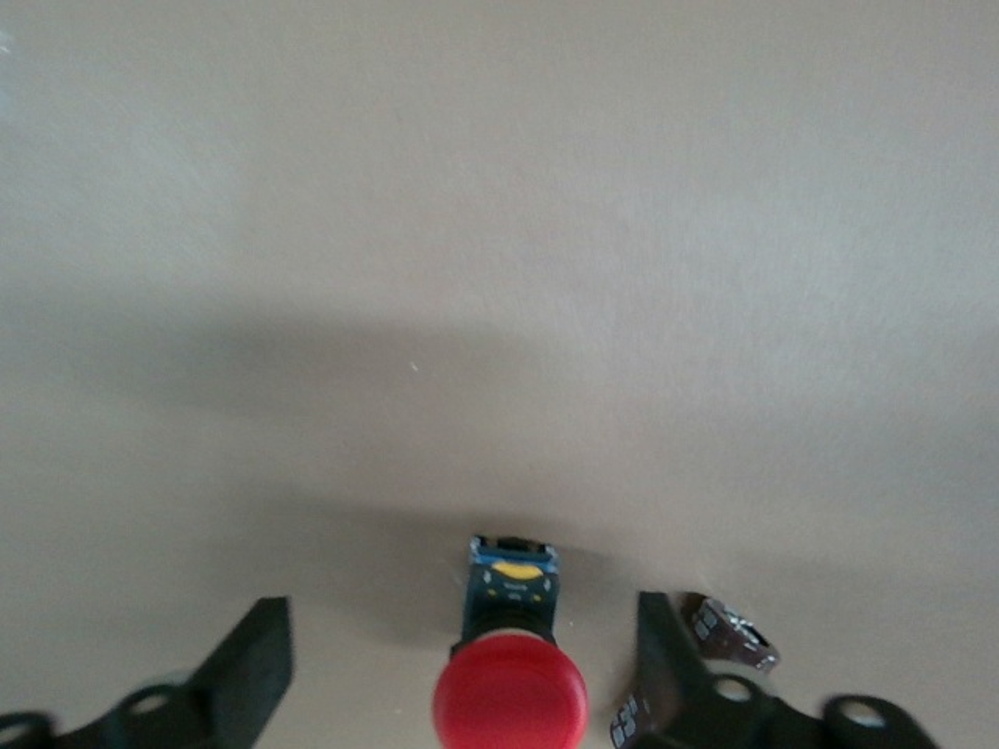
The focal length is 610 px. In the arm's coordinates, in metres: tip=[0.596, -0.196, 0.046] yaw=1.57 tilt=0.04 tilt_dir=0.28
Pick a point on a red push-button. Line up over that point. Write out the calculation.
Red push-button: at (509, 699)
Where the gripper would land: (466, 609)
Error right in the image ≈ 0.011 m
Error up in the image ≈ -0.012 m
Image right, in the arm's axes = (cos(yaw), sin(yaw)) = (cos(1.57), sin(1.57)) = (0.001, 1.000)
Image up, in the arm's axes = (-sin(yaw), cos(yaw)) = (-1.000, 0.001)
Move = error right × image right + error up × image up = 0.011 × (0.001, 1.000) + (-0.012) × (-1.000, 0.001) = (0.012, 0.011) m
New position = tip + move = (0.596, -0.196) + (0.012, 0.011) = (0.608, -0.185) m
Length of the move = √(0.012² + 0.011²) = 0.016 m
Lined up before moving (within 0.02 m)? 0.016 < 0.02, so yes
